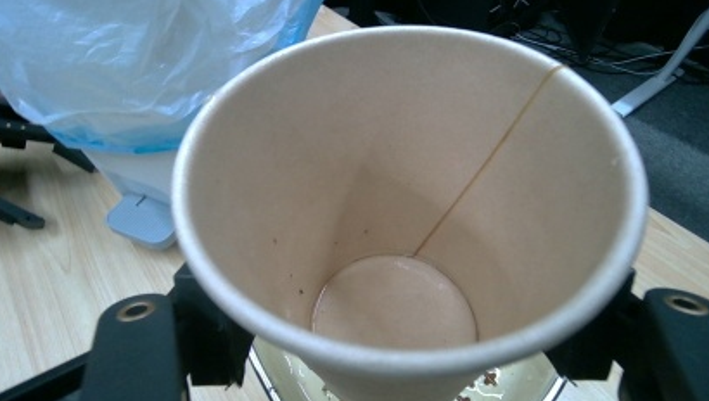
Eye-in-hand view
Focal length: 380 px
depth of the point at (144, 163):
26.6 cm
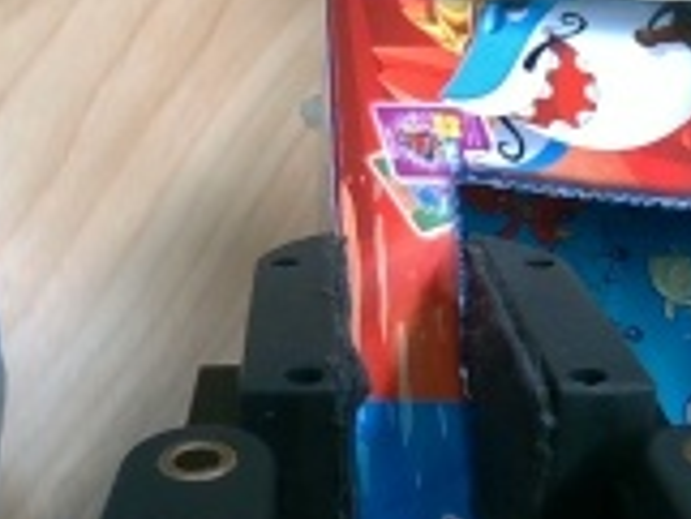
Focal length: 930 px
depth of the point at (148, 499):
6.9 cm
